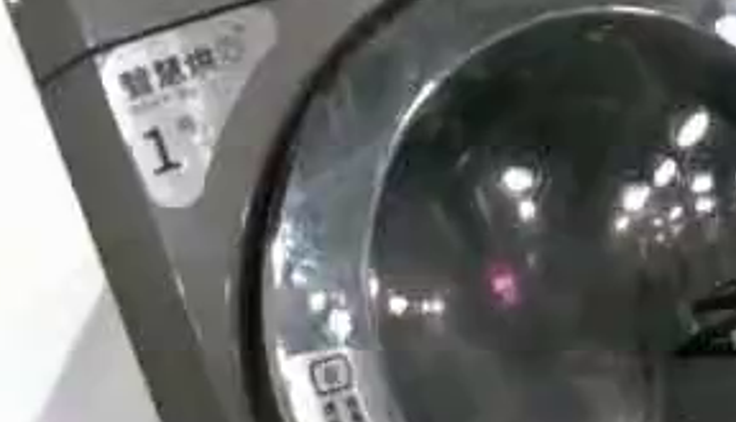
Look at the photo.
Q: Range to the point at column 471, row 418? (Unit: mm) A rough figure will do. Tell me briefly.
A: I'd estimate 587 mm.
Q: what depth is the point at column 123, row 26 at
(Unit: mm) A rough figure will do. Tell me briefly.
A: The depth is 621 mm.
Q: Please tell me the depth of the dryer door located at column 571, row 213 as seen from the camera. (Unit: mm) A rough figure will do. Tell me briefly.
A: 644 mm from the camera.
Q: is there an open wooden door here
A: No
